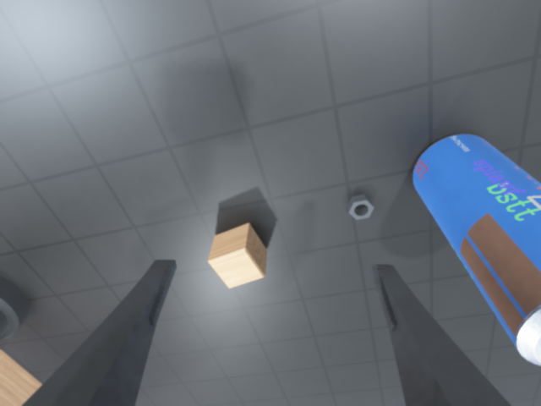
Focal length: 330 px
i need the depth for the nut near 363,211
[millimetres] Use a full sentence.

The nut near 363,211 appears at a camera distance of 250 millimeters.

What is the distance between the camera and the block near 238,255? [millimetres] Use a full sentence.

The camera's distance to the block near 238,255 comes out to 242 millimeters.

Who's closer to the camera, the spot at 510,378 or the can near 489,228? Use a full sentence.

In this photo, of the spot at 510,378 and the can near 489,228, the one closer to the camera is the can near 489,228.

What's the camera depth reading for the spot at 531,46? [millimetres] Use a full sentence.

The picture puts the spot at 531,46 at a depth of 189 millimeters.

I'd like the distance from the camera to the spot at 532,85. [millimetres] Use a full sentence.

The spot at 532,85 is at a depth of 200 millimeters.

